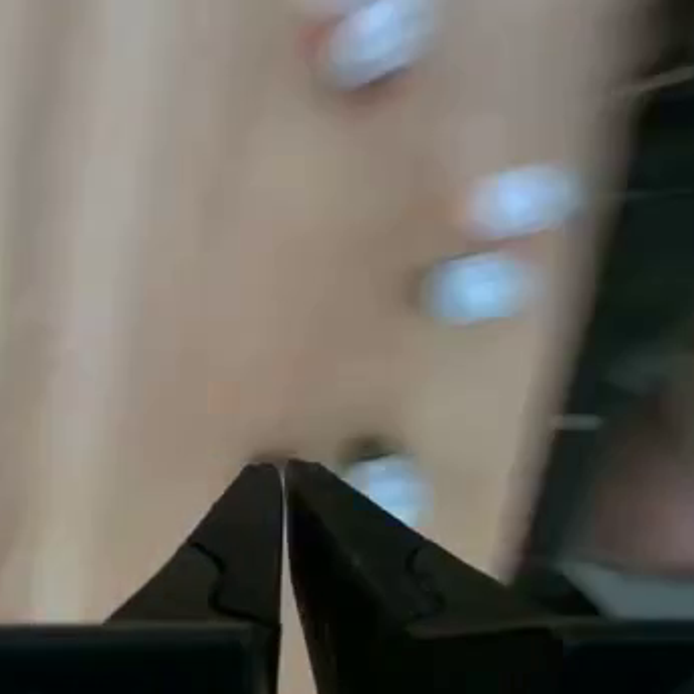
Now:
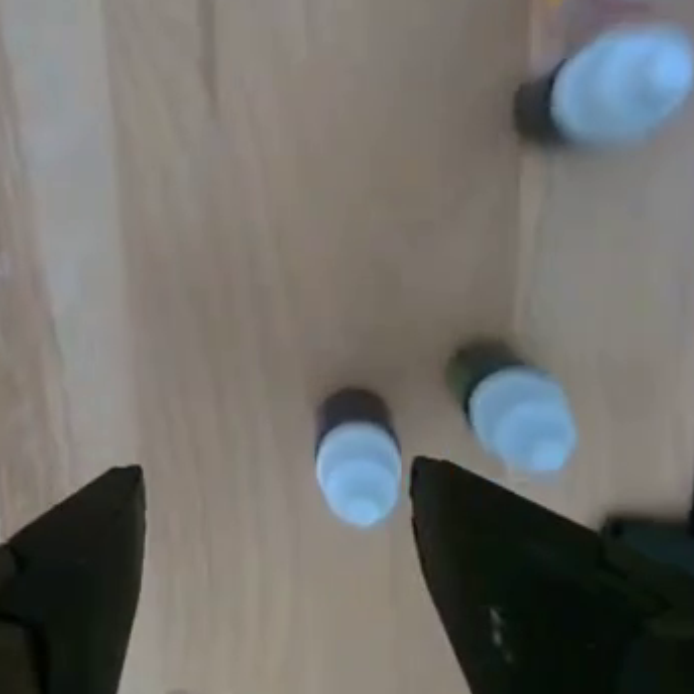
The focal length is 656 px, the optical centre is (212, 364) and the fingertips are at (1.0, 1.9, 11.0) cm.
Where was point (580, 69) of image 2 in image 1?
[445, 273]
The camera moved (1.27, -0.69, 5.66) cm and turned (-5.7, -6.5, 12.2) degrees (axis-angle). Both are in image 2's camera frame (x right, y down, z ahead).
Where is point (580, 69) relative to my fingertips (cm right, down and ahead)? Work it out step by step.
In image 1: (445, 273)
Lens distortion: small
With the camera's turn undone = (445, 273) rotated by (5.7, 6.5, -12.2) degrees = (505, 140)
Shift in x = 505 − 580 = -75 px
Pixels from centre = 505 − 212 = 293 px
Depth = (focal length × move right − pixels from centre × move ahead) / shift = (656 × 1.27 − 293 × 5.66) / (-75) = (833.12 − 1658.38) / (-75) = -825.26 / (-75) = 11.0 cm
Right of the camera = (x − centre x) × depth / focal length = (580 − 212) × 11.0 / 656 = 6.2 cm
Down from the camera = (y − centre y) × depth / focal length = (69 − 364) × 11.0 / 656 = -4.9 cm
From the fingertips = (right, down, depth) − fingertips = (6.2, -4.9, 11.0) − (1.0, 1.9, 11.0) = (5.2, -6.8, 0.0) cm
Between the fingers? no
